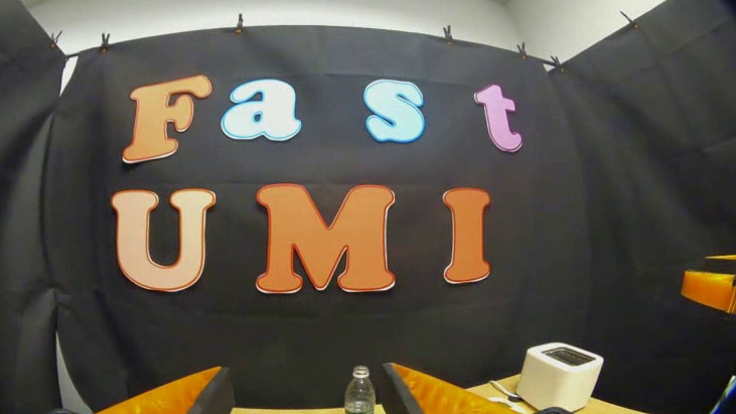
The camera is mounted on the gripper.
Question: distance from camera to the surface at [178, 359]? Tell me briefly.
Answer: Looking through the camera, the surface at [178, 359] is about 689mm away.

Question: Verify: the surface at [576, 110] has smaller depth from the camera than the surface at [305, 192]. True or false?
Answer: false

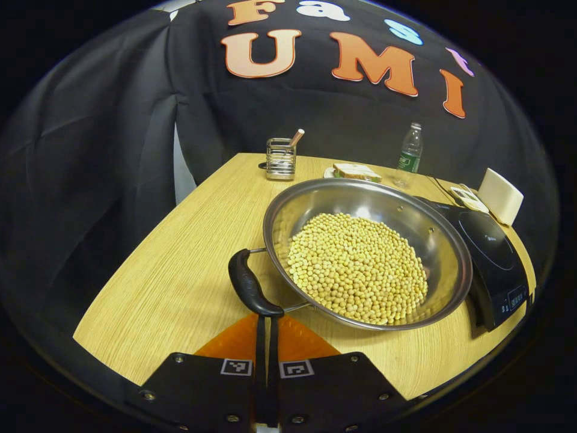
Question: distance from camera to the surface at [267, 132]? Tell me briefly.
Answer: Looking through the camera, the surface at [267, 132] is about 721mm away.

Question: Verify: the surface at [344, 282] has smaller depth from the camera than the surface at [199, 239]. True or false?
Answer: true

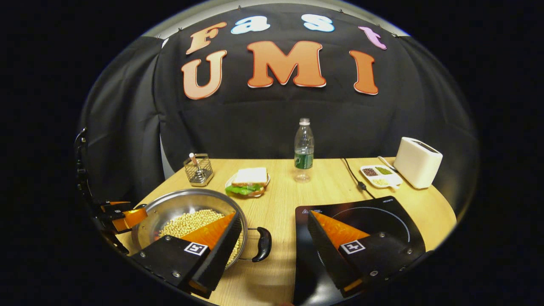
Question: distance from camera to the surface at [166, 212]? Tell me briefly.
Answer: Looking through the camera, the surface at [166, 212] is about 252mm away.

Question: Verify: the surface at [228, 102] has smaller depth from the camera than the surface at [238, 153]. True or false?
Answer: true

